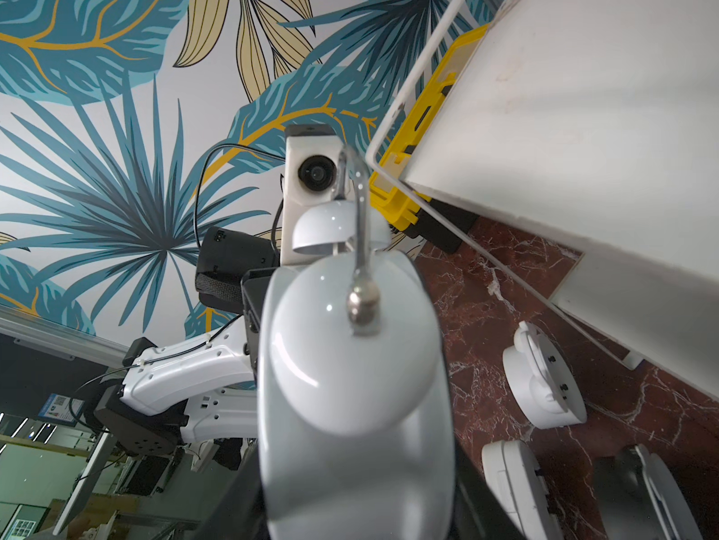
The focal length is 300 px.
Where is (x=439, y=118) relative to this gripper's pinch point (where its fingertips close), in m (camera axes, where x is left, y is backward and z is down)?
(-0.044, -0.068, -0.126)

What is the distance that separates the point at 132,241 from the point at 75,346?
0.759 feet

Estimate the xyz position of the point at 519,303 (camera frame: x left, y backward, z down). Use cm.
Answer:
(-23.7, -45.5, 4.6)

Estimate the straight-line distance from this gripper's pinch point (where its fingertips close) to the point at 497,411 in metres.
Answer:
0.40

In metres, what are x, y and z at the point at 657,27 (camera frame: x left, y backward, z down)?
(-0.082, -0.084, -0.062)

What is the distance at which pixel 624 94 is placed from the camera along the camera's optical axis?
0.275 feet

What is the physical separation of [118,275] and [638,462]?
0.79m

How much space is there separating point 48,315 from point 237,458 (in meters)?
0.46

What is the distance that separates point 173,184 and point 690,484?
0.77 m

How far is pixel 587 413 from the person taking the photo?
34.0cm

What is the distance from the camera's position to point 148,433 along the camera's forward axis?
37.1 cm

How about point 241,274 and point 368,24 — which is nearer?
point 241,274

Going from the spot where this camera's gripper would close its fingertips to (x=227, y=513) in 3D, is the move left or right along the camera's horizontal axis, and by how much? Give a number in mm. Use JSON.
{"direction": "left", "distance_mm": 24}

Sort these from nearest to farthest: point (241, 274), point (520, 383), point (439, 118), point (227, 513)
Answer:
point (227, 513)
point (439, 118)
point (241, 274)
point (520, 383)

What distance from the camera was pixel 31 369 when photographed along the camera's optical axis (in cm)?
67.2

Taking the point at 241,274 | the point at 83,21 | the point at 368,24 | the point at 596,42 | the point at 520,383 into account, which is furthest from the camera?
the point at 368,24

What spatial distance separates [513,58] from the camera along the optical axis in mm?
132

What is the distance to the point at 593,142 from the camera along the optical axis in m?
0.09

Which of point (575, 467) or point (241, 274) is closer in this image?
point (241, 274)

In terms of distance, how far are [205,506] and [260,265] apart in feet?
0.62

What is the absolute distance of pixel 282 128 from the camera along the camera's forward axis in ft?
1.94

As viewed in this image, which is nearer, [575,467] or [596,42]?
[596,42]

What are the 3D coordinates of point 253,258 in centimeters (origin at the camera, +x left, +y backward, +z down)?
(9.1, -25.6, -0.9)

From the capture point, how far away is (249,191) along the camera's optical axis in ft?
2.01

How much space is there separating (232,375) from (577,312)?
0.33 metres

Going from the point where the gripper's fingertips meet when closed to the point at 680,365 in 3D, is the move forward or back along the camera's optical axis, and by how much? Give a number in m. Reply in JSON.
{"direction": "forward", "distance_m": 0.084}

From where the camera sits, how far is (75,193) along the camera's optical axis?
526 mm
